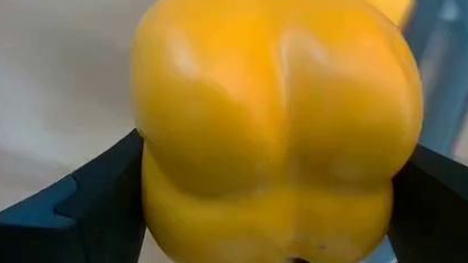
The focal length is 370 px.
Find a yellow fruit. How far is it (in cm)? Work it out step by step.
Pixel: (276, 97)
Opposite edges: (141, 132), (417, 132)
Size in pixels = 417 - 141 = 276 px
Physical size ≈ 5.7 cm
Distance = focal length * physical size / size in pixels = 370 * 5.7 / 276 = 7.6 cm
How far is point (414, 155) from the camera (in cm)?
8.2
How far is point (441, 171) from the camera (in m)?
0.07
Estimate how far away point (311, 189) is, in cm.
7.8
